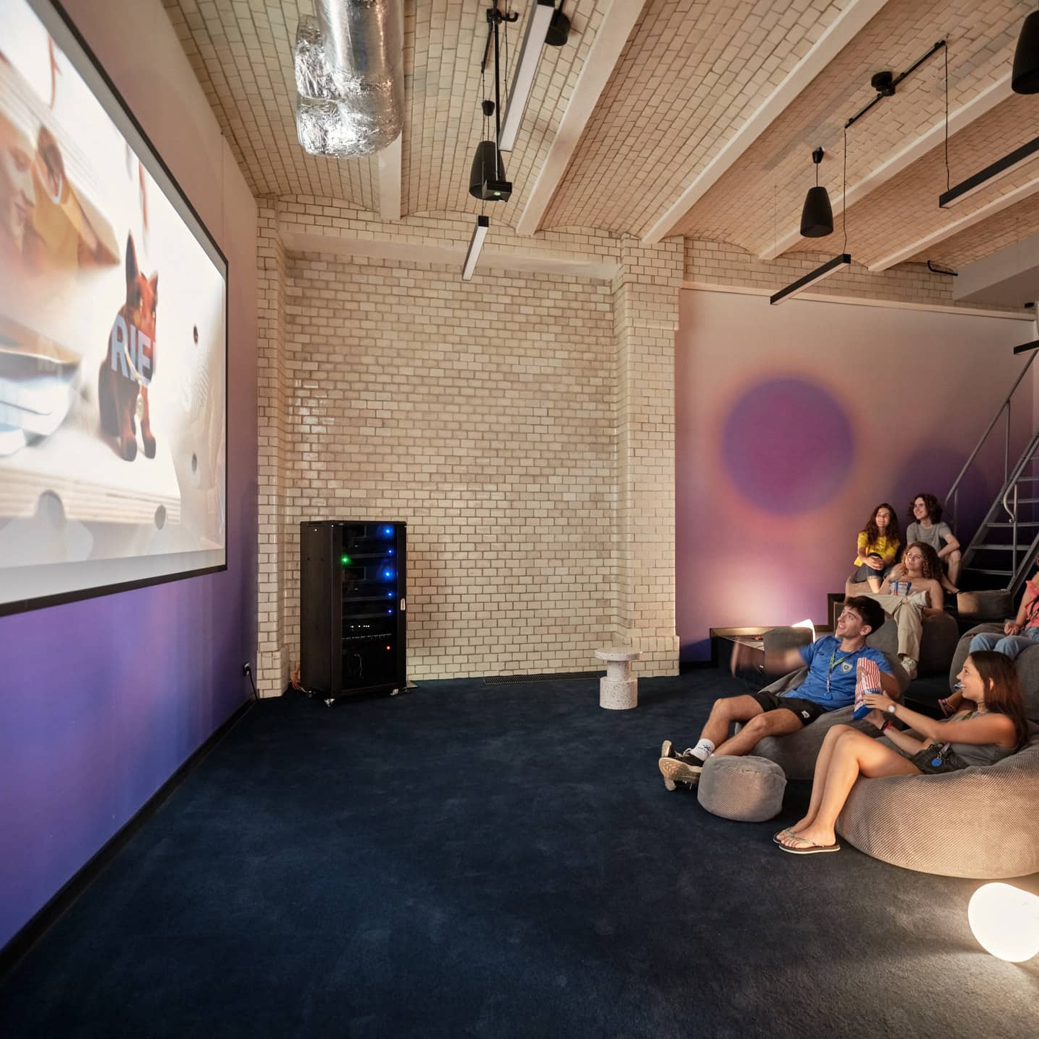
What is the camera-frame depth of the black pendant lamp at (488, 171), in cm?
460.9
